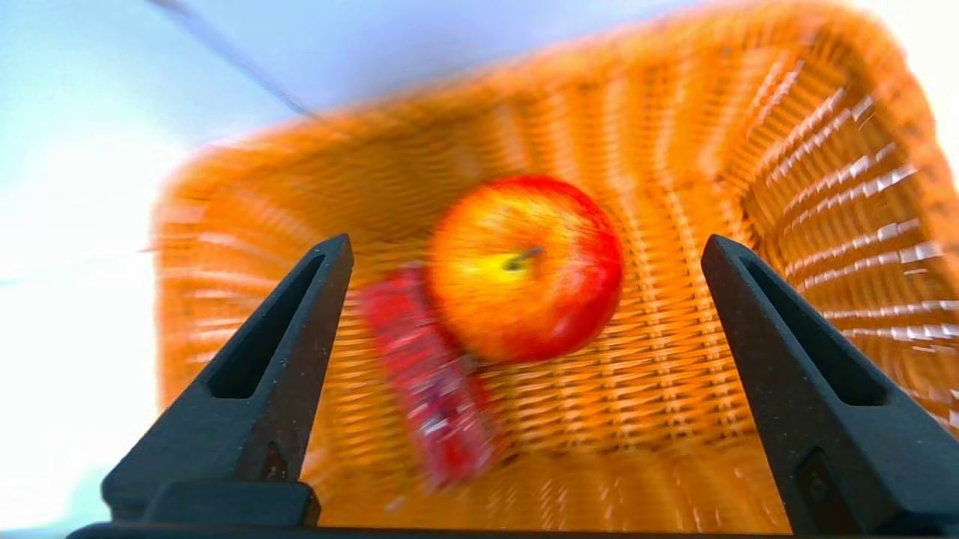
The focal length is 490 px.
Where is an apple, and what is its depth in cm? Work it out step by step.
Location: (524, 257)
Edges: (428, 269), (622, 269)
Apparent size = 622 − 428 = 194 px
Physical size ≈ 7.6 cm
Distance from the camera = focal length × physical size ÷ apparent size = 490 × 7.6 ÷ 194 = 19.2 cm
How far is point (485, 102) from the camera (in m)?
0.191
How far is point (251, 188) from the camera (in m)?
0.219
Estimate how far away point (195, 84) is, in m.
0.289
